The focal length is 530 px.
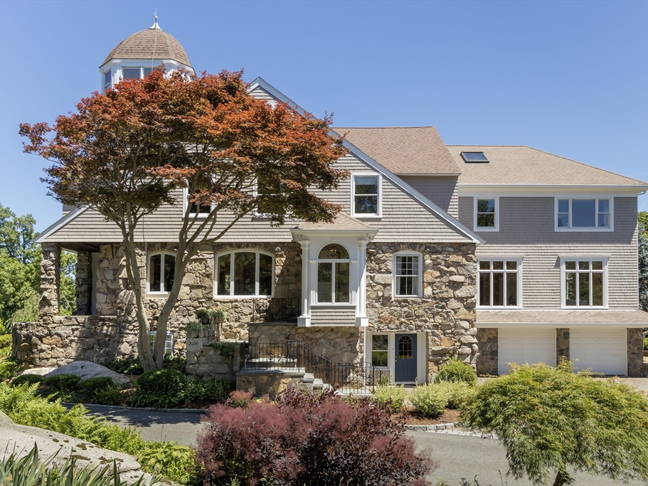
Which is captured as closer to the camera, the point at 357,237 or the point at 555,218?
the point at 357,237

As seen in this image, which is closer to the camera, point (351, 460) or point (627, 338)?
point (351, 460)

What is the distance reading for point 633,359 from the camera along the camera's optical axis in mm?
21873

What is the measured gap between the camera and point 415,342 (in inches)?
776

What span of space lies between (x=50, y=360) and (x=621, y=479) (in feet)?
56.6

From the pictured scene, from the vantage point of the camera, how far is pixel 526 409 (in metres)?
7.96

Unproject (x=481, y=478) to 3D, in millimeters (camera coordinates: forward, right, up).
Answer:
(9803, 2925, -4360)

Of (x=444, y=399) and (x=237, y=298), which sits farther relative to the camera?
(x=237, y=298)

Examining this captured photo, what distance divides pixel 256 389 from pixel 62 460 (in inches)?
351

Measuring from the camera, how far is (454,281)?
1922 cm

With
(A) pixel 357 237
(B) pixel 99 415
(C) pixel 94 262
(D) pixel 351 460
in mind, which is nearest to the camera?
(D) pixel 351 460

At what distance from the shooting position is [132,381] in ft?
53.9

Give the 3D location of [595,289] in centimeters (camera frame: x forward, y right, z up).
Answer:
(2214, 1136, -194)

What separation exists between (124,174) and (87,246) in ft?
20.9

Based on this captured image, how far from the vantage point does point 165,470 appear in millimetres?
8155

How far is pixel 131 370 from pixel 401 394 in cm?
887

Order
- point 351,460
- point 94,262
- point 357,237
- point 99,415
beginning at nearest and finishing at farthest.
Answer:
point 351,460
point 99,415
point 357,237
point 94,262

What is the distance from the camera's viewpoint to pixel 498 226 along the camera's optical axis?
72.7 ft

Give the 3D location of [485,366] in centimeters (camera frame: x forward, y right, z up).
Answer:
(2157, 658, -501)

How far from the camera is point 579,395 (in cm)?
804

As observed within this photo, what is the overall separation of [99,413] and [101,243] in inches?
315

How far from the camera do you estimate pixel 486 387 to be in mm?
8688

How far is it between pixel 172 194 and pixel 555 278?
52.0 feet
